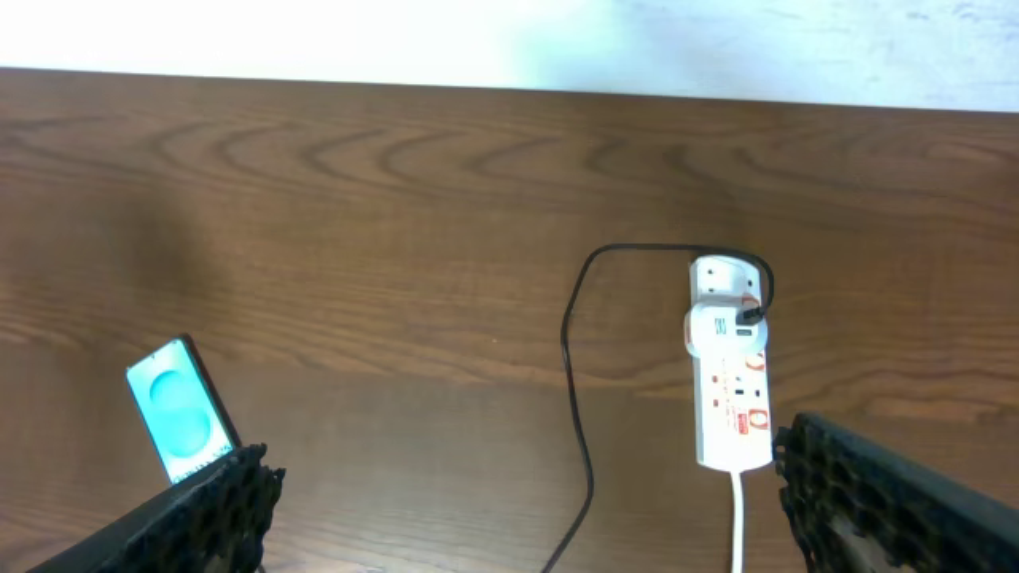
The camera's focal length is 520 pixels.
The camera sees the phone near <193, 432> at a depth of 0.513 meters.
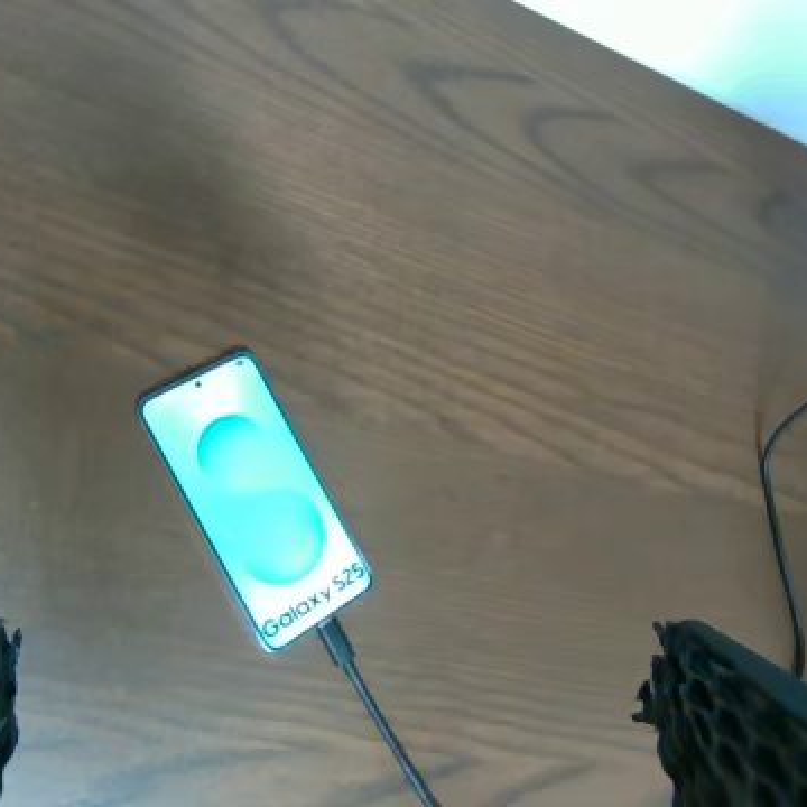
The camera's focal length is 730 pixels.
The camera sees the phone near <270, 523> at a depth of 0.382 meters.
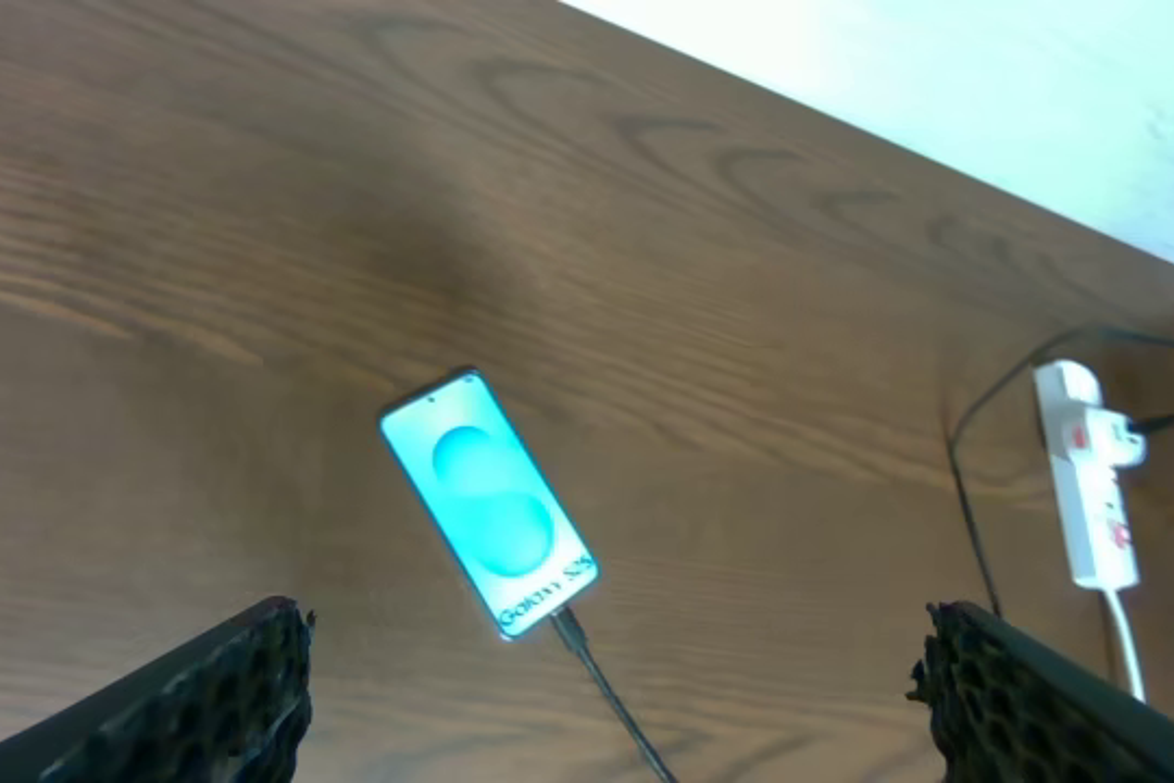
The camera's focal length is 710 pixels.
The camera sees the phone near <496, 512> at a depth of 0.407 meters.
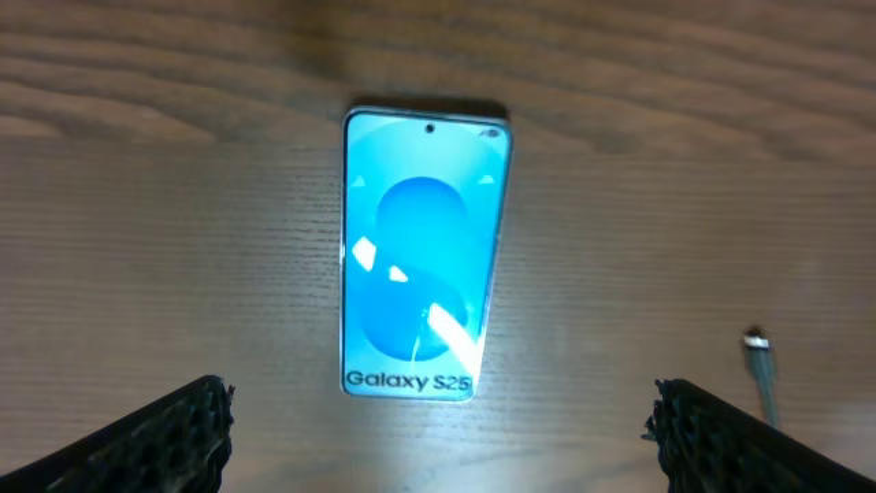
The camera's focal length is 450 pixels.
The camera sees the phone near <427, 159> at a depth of 0.184 meters.
